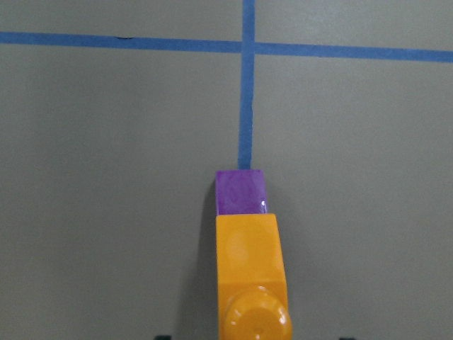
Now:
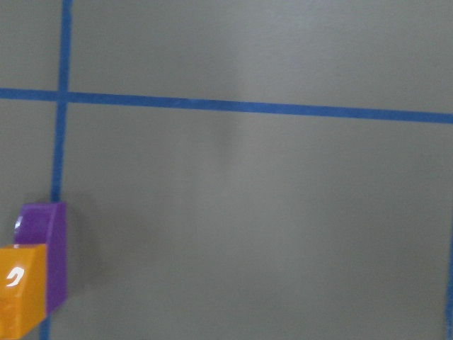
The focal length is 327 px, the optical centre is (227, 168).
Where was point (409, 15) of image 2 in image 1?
out of view
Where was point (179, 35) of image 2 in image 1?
out of view
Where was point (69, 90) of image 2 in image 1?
[254, 40]
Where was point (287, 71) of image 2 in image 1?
out of view
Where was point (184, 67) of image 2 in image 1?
[390, 13]
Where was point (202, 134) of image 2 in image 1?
[423, 87]
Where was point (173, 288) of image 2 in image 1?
[414, 293]
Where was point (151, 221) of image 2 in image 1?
[372, 198]
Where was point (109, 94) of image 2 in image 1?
[304, 44]
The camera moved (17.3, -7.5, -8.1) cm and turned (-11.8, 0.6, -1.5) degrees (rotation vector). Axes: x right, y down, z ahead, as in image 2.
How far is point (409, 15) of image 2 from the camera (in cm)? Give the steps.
Match in image 1: out of view, so can't triangulate
Depth by eye: about 32.0 cm
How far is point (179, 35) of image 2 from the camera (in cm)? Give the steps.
Match in image 1: out of view, so can't triangulate
Depth by eye: about 31.3 cm
